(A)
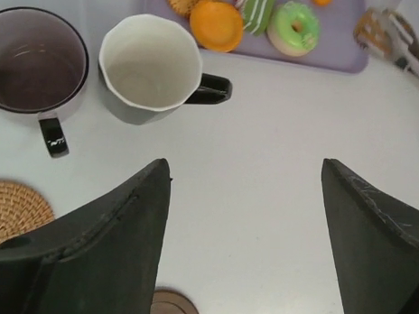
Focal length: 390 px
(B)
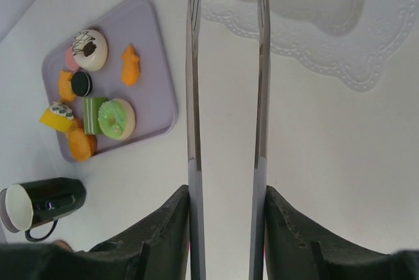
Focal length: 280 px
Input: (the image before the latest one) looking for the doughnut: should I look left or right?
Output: Right
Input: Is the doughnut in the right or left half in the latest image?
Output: Left
